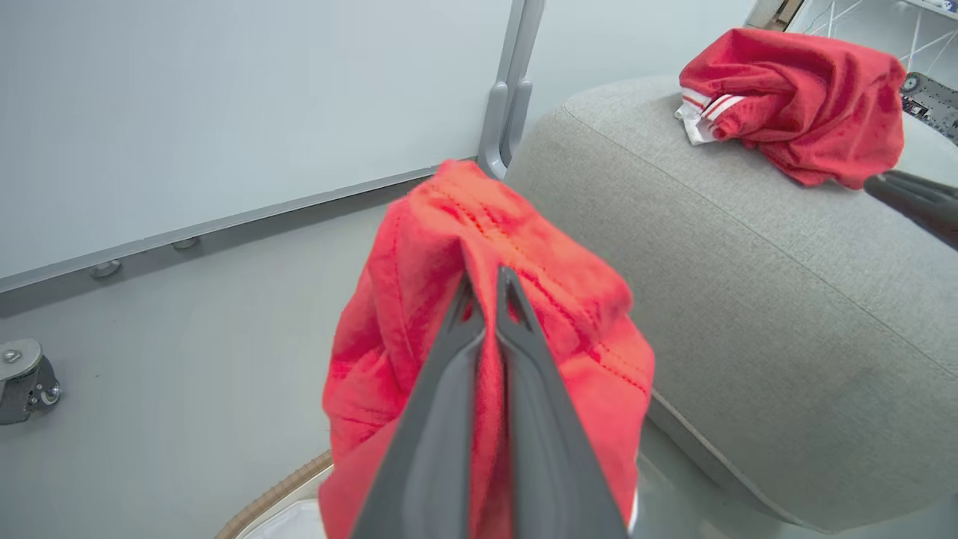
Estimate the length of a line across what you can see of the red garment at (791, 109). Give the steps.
True size ≈ 12.6 cm
Opposite edges: (783, 171), (802, 34)
Size in the image = √((802 − 783)² + (171 − 34)²) = 138 px
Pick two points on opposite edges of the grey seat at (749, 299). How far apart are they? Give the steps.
True size ≈ 32.5 cm
Opposite edges: (668, 434), (818, 187)
Size in the image = √((818 − 668)² + (434 − 187)²) = 289 px
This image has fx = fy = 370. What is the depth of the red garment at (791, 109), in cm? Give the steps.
Distance from the camera = focal length × true size / size in the image = 370 × 12.6 / 138 = 33.8 cm
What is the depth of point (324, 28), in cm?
45.8
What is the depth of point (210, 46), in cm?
39.4
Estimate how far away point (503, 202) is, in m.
0.11
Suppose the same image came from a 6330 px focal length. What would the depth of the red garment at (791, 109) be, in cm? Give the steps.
Distance from the camera = focal length × true size / size in the image = 6330 × 12.6 / 138 = 578.0 cm
